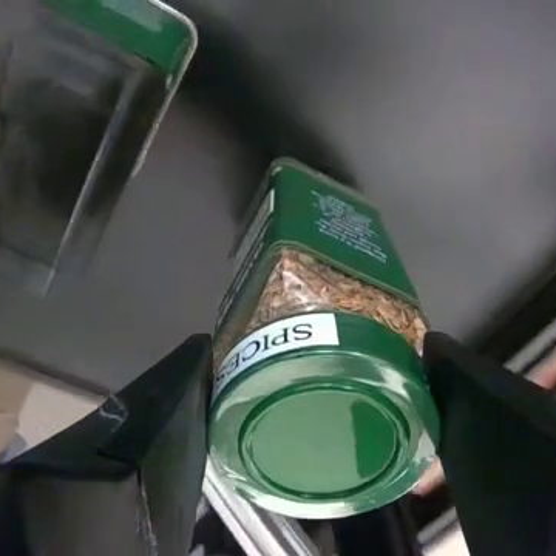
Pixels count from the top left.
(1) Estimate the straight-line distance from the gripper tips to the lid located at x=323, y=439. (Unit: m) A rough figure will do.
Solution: 0.02 m
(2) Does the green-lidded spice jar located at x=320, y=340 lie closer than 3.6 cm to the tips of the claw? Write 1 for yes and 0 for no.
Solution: 1
